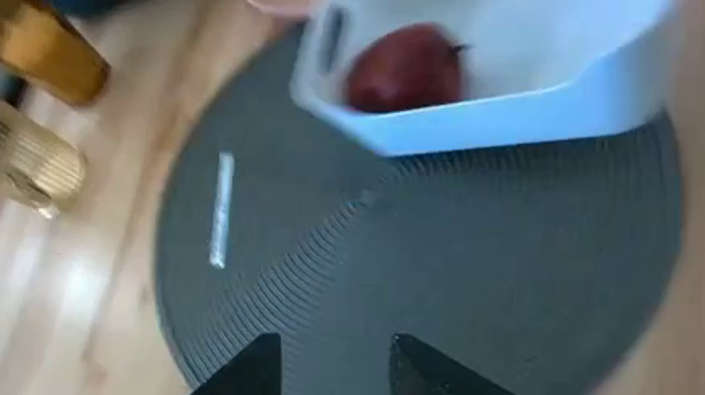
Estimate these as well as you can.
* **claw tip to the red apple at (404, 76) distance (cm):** 26
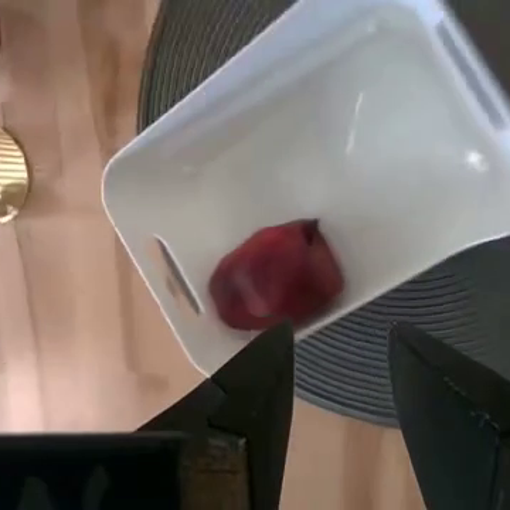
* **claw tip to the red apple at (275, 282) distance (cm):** 14
